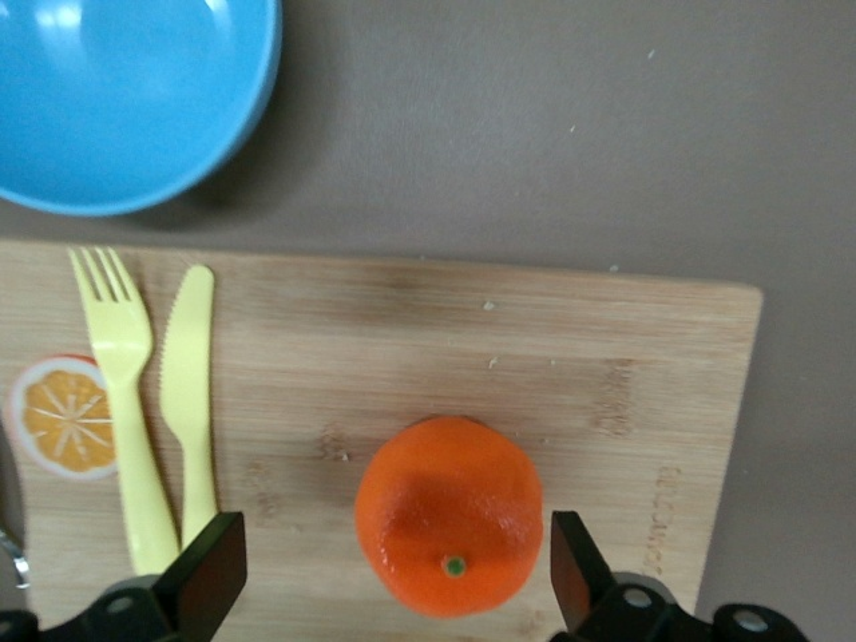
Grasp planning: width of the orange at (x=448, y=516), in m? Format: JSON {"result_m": 0.070}
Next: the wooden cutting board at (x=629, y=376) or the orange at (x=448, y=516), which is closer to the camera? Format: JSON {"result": "orange"}
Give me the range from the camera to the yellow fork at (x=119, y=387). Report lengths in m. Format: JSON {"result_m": 0.219}
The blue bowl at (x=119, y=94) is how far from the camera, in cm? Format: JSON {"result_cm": 19.6}
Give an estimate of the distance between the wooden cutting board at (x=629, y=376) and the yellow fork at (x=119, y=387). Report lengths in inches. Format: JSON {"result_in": 8.6}
